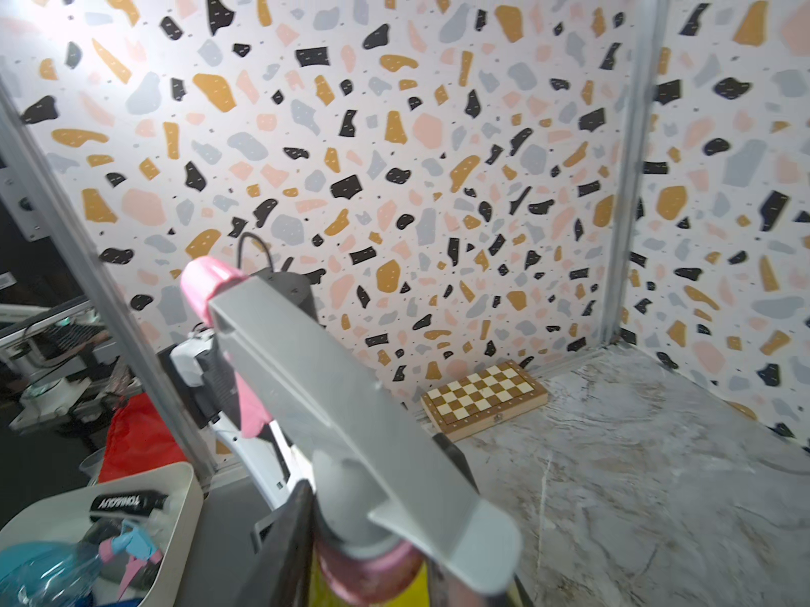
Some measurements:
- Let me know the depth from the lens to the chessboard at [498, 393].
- 0.736 meters or so.
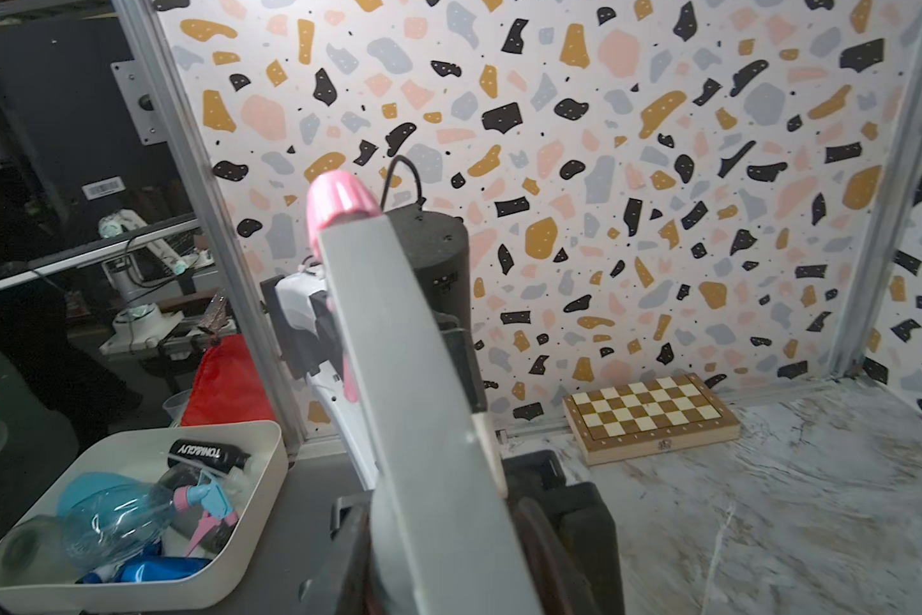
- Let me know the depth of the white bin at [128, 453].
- 0.745 meters or so.
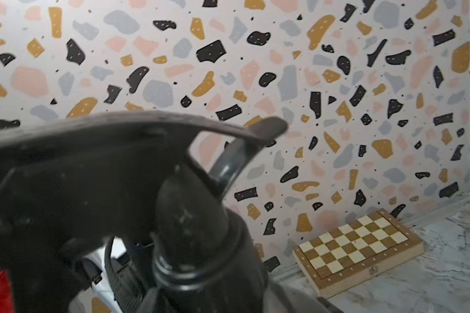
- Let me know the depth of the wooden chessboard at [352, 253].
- 0.714 meters or so.
